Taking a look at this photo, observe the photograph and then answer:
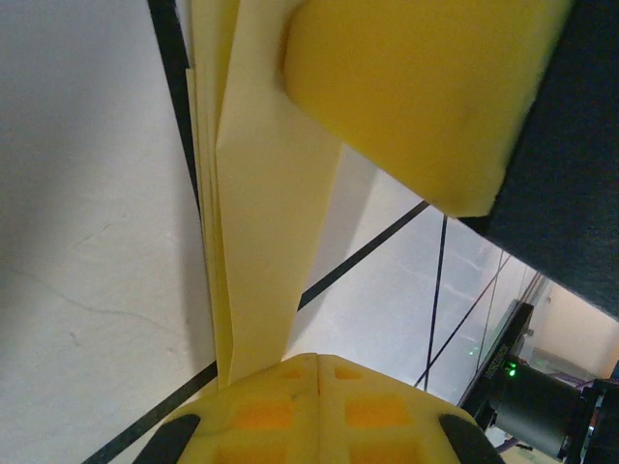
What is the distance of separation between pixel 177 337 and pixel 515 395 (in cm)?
33.3

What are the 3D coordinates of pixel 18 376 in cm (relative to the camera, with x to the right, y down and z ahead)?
(-3.7, 1.8, 4.8)

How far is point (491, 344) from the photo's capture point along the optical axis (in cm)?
32.8

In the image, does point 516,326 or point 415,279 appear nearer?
point 415,279

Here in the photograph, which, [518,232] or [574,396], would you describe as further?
[574,396]

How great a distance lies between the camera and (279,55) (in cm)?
6.2

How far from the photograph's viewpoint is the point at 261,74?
0.061m

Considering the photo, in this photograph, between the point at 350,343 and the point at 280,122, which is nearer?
the point at 280,122

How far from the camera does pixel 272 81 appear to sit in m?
0.063

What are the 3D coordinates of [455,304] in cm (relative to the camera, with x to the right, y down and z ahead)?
(7.5, 3.6, 19.5)

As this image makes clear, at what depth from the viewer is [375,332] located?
130 millimetres

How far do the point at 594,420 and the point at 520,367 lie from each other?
59 mm

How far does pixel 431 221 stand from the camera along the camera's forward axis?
13.8 cm

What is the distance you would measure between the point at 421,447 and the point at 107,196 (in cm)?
5.8

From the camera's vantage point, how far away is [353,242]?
101 millimetres

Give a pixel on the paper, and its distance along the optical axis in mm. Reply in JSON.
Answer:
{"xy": [261, 193], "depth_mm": 68}

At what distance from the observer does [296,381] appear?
0.076 meters

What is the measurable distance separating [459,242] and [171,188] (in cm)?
14.4
